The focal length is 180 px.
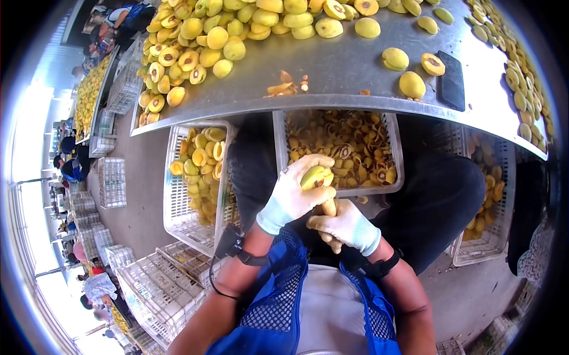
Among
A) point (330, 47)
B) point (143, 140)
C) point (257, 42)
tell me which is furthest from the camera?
point (143, 140)

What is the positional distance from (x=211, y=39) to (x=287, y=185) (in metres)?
0.43

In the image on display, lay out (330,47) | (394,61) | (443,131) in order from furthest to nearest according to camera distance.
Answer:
(443,131) → (330,47) → (394,61)

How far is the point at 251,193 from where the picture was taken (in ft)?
1.62

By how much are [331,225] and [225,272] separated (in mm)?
228

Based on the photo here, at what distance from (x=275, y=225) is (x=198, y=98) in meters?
0.44

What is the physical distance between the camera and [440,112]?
226 millimetres

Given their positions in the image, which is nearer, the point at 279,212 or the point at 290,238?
the point at 279,212

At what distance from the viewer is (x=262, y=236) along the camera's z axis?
1.056ft

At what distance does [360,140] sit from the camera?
52.3 cm

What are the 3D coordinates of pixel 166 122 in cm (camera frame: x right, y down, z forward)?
(-36.1, -19.0, 45.5)

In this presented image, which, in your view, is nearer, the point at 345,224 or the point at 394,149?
the point at 345,224

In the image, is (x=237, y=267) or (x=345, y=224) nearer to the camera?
(x=345, y=224)

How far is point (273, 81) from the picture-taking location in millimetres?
383

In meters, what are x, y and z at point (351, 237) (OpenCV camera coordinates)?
(0.115, 0.089, 0.280)

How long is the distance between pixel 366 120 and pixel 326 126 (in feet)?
0.45

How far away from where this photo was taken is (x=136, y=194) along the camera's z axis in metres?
1.28

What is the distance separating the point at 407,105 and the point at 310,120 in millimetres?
362

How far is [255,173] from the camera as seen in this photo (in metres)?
0.49

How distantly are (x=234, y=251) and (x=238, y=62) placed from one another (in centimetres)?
48.4

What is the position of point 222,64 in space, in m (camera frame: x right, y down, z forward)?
(-0.166, -0.329, 0.403)

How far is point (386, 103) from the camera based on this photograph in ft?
0.86

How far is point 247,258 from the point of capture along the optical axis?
323mm
